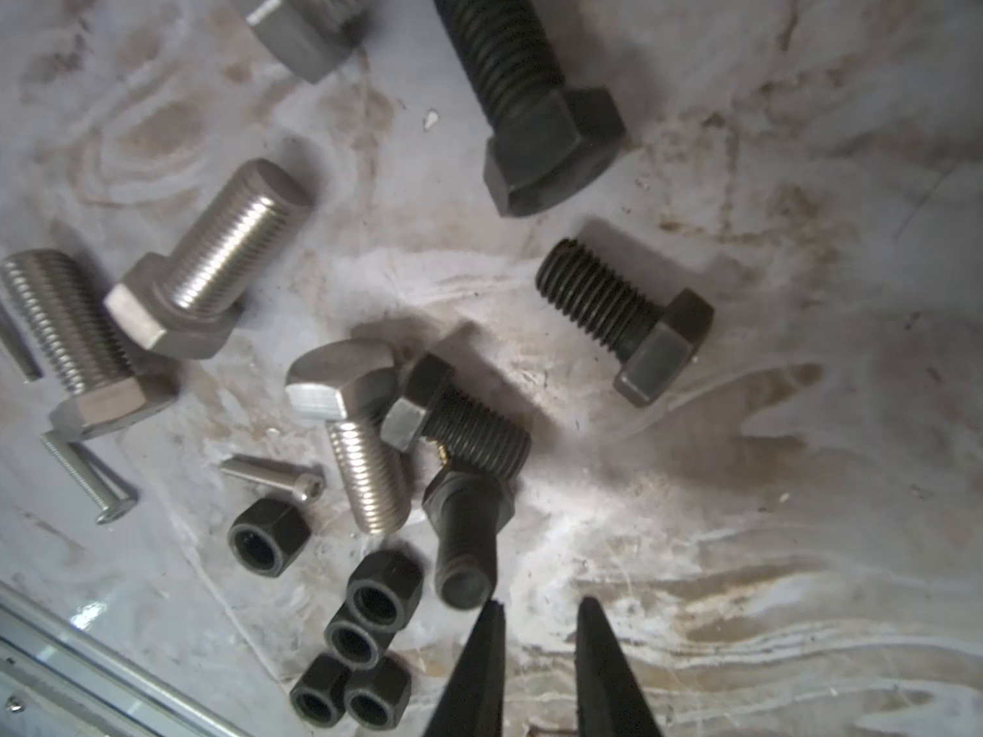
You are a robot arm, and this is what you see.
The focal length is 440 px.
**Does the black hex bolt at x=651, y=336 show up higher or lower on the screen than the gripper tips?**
higher

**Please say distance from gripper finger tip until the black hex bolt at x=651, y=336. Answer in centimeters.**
6.3 cm

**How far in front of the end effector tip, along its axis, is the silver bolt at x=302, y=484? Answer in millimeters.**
44 mm

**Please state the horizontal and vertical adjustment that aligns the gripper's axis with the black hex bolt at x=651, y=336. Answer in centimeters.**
2.1 cm to the right, 5.8 cm up

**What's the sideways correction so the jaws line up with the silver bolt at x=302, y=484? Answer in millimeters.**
71 mm to the left

